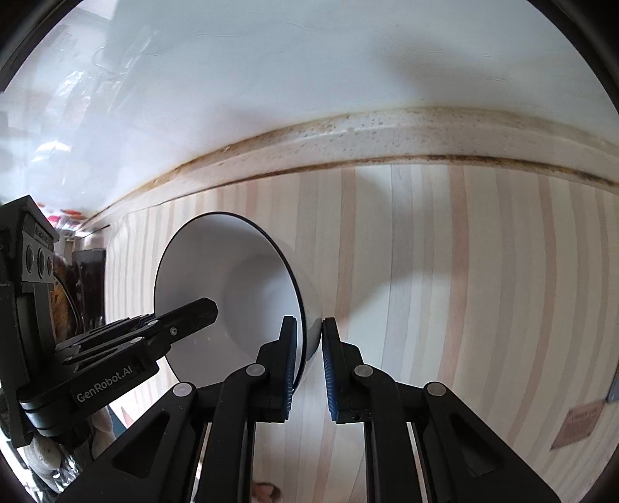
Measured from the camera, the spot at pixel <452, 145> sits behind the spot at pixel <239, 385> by 0.066 metres.
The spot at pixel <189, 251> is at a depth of 0.145 metres.
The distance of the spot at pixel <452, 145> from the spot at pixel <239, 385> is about 0.191 metres.
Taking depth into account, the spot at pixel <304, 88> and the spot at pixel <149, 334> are 0.176 metres apart.
